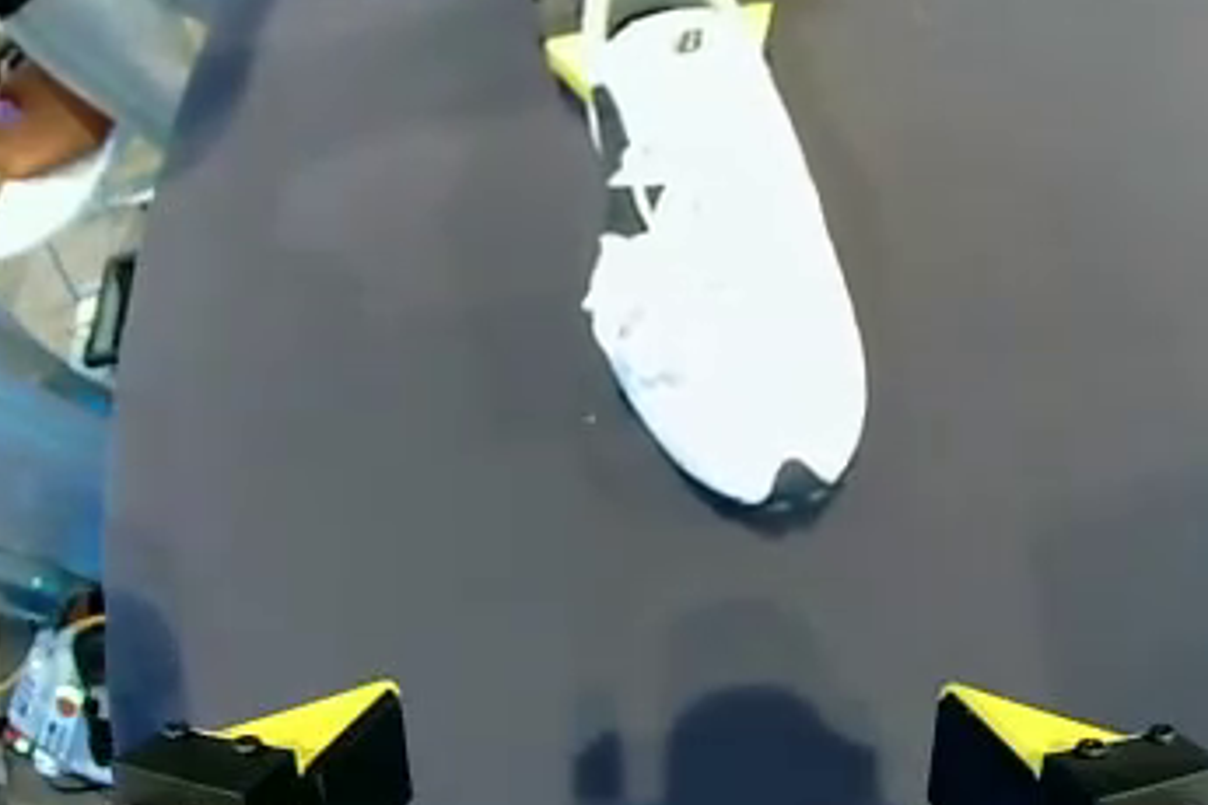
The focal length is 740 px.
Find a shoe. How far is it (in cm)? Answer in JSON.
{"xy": [719, 306], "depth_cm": 27.5}
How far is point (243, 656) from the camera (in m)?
0.322
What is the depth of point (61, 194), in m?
0.926
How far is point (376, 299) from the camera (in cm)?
37.2
